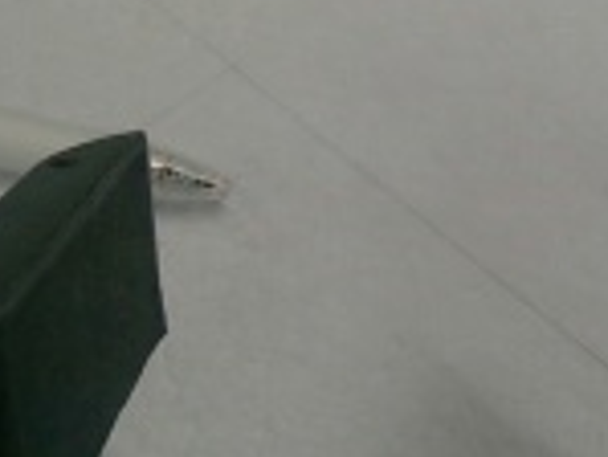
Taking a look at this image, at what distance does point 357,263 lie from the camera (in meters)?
0.161

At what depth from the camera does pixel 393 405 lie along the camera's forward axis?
0.484ft

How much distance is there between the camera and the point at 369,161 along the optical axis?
17.3 cm

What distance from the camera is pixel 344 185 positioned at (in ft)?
0.558

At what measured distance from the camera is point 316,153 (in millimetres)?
174

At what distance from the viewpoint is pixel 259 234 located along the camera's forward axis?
0.540 ft

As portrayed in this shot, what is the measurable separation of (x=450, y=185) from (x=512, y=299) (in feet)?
0.086

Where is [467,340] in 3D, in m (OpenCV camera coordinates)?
(0.028, 0.019, 0.153)

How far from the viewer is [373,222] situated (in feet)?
0.544

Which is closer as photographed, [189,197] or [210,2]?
[189,197]

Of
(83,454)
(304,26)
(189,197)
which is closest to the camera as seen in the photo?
(83,454)

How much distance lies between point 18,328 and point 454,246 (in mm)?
106

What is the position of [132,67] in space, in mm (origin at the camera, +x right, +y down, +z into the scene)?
(-35, -34, 186)

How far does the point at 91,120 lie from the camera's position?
17.9 centimetres

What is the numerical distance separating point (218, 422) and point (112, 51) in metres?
0.085

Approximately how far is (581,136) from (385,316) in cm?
5.8

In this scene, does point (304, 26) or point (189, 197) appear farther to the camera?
point (304, 26)

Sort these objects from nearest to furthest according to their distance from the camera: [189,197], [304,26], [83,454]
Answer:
[83,454] → [189,197] → [304,26]

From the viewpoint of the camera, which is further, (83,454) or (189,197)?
(189,197)

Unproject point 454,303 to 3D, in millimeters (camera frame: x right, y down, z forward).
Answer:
(27, 13, 157)

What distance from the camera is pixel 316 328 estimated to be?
6.09 inches

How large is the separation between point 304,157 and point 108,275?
0.302ft

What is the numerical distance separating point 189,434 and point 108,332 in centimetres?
6.4
